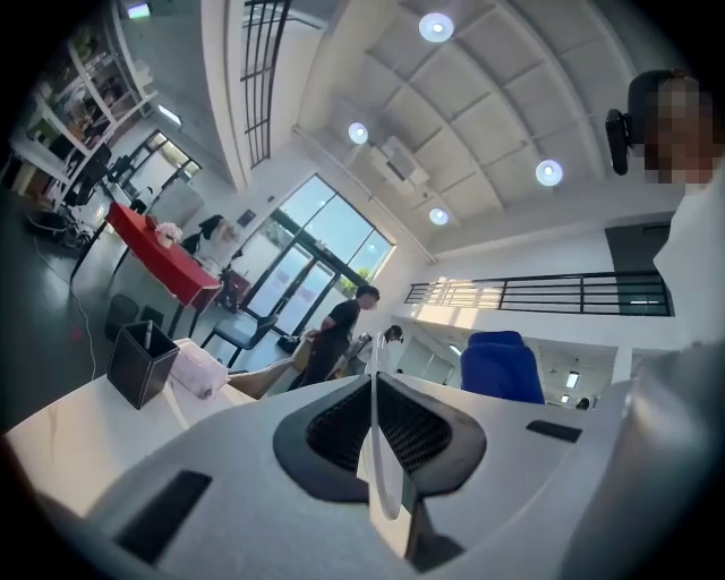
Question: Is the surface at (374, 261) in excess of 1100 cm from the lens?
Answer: no

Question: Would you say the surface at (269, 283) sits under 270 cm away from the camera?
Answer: no

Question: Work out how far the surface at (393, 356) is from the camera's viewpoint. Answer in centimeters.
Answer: I'd estimate 533.8 cm.

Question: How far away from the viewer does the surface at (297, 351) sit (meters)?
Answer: Depth: 3.016 m.

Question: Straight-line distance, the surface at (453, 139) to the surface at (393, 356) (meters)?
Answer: About 6.406 m.

